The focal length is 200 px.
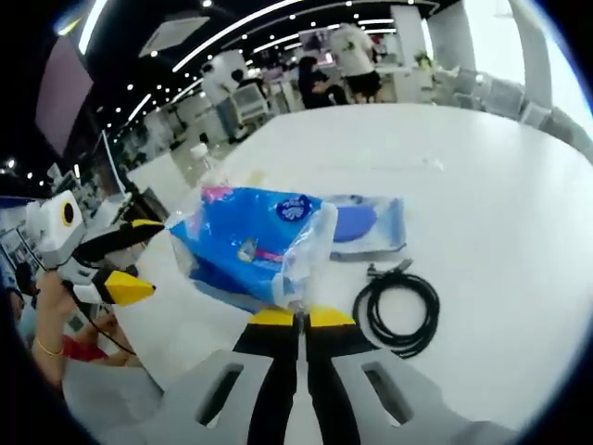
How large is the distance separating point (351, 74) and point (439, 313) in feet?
8.688

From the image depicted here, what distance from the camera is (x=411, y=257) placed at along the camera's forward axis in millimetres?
239

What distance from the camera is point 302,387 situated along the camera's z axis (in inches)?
6.34

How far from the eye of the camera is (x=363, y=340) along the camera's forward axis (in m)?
0.070

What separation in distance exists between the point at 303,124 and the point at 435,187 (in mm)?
611

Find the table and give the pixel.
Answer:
[500,213]

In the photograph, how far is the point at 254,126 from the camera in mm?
2844

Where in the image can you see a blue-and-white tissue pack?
(245, 246)

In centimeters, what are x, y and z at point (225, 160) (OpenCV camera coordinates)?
(-29.4, -23.1, 71.3)

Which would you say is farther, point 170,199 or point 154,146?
point 154,146

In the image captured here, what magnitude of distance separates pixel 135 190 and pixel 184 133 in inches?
200.51

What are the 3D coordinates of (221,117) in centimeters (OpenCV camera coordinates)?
(-140.3, -183.0, 298.8)

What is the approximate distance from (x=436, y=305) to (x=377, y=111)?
77.1cm

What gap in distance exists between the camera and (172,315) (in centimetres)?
27.1

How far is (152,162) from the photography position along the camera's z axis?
1.556 metres

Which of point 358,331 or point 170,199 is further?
point 170,199

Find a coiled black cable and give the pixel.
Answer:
[403, 311]

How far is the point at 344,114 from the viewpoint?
738 millimetres

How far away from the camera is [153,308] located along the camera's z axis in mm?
291

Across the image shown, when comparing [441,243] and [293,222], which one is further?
[441,243]
